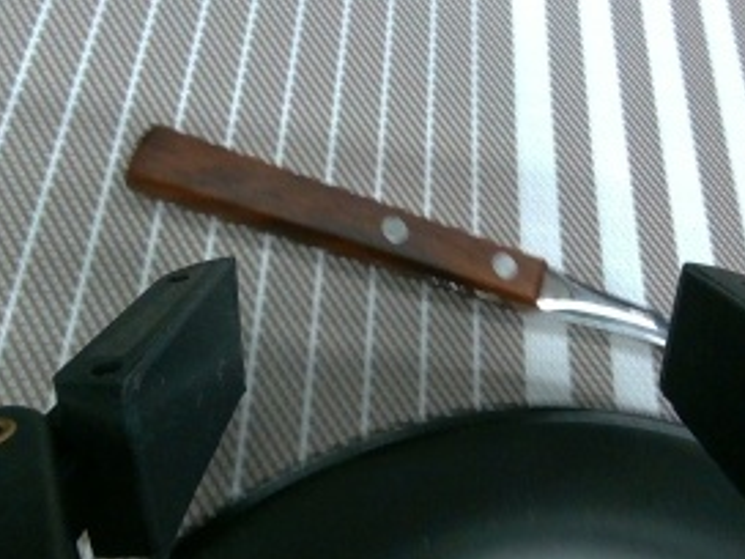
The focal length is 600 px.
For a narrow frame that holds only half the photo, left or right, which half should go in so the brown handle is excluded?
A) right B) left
A)
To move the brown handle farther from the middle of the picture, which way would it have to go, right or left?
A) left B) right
A)
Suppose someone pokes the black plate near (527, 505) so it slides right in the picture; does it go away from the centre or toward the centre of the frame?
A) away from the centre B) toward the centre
A)
